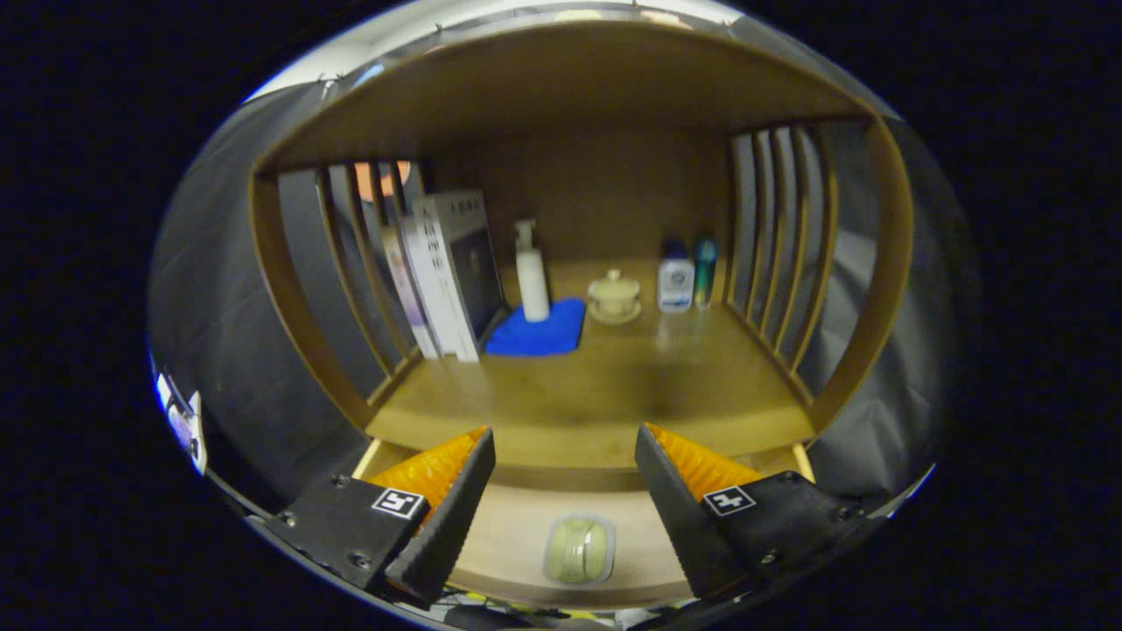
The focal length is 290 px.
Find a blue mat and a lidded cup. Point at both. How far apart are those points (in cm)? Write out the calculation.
Blue mat: at (539, 330), depth ≈ 45.7 cm
Lidded cup: at (614, 296), depth ≈ 44.0 cm
Offset in the image plane ≈ 13.2 cm
Depth offset = 45.7 - 44.0 = 1.7 cm
Distance = √(offset in the image plane² + depth offset²) = √(13.2² + 1.7²) = 13.3 cm
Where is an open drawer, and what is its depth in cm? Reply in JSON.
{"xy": [517, 535], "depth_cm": 25.9}
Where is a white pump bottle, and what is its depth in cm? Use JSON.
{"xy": [531, 273], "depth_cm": 46.0}
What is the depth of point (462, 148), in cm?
36.8
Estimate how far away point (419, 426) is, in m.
0.29
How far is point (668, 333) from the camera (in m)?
0.44
